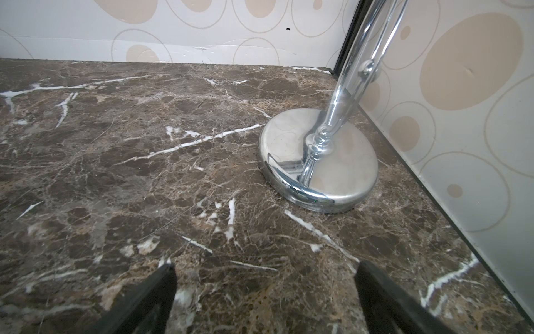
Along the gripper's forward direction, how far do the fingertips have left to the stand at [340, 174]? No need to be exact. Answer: 12 centimeters
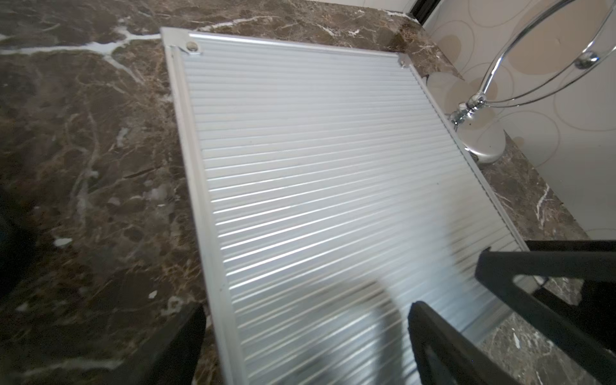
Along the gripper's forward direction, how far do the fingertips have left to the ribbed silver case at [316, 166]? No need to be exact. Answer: 5 centimeters
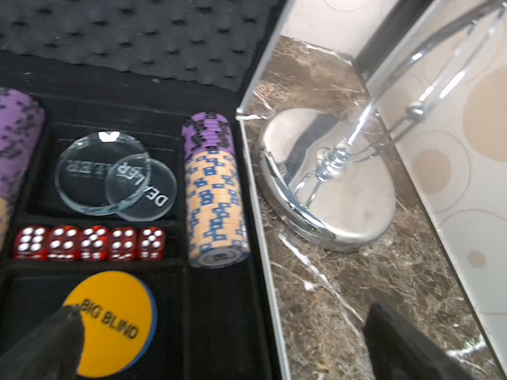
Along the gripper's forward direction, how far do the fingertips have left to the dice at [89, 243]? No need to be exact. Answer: 7 centimeters
